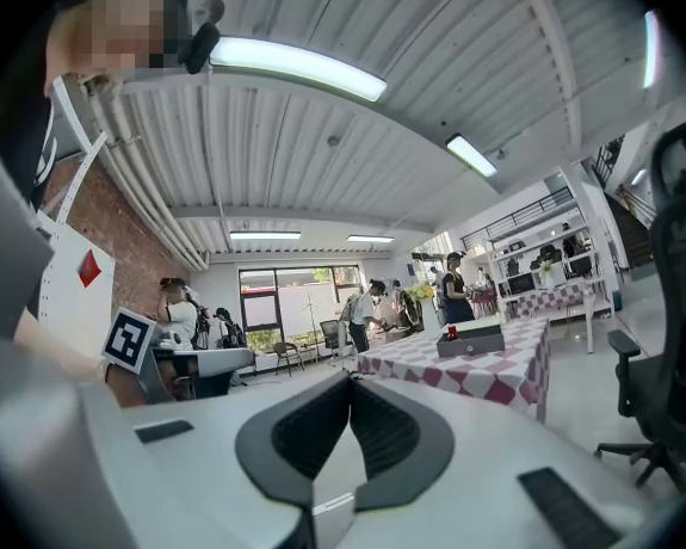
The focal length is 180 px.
(1) The surface at column 426, row 230: how much farther than the surface at column 216, row 152?
Solution: approx. 2.84 m
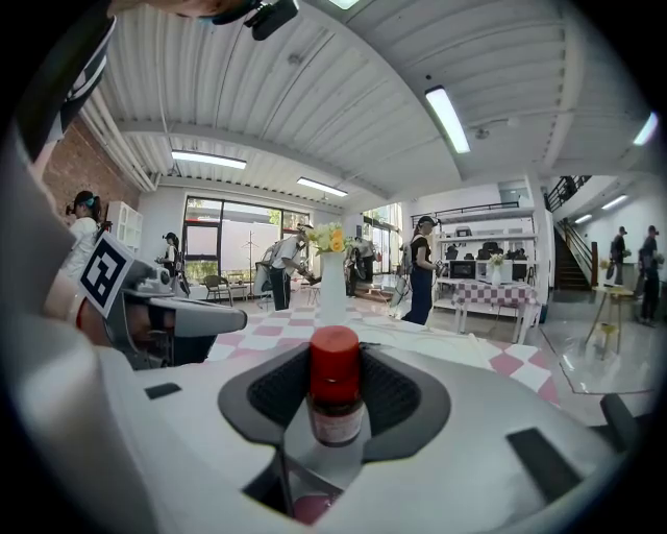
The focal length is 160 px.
(2) The surface at column 440, row 245: how much farther than the surface at column 431, row 322?
Solution: approx. 0.71 m
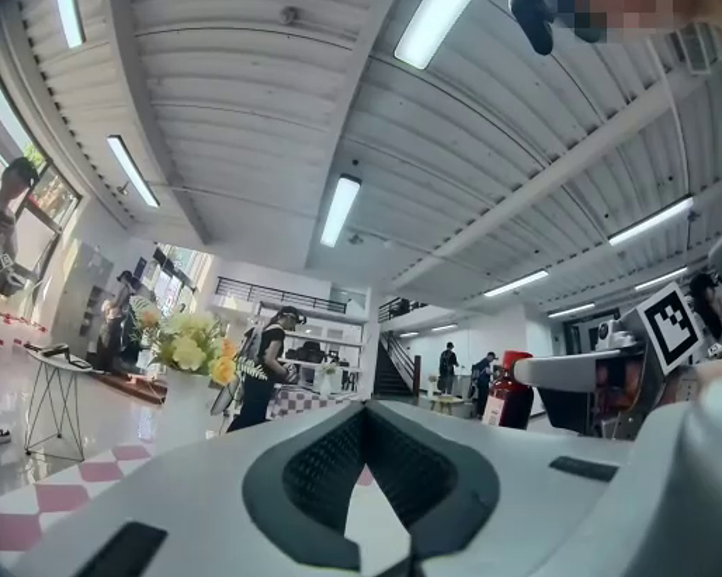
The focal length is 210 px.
(3) The surface at column 526, row 251: how much farther than the surface at column 408, row 117?
Solution: approx. 1.40 m
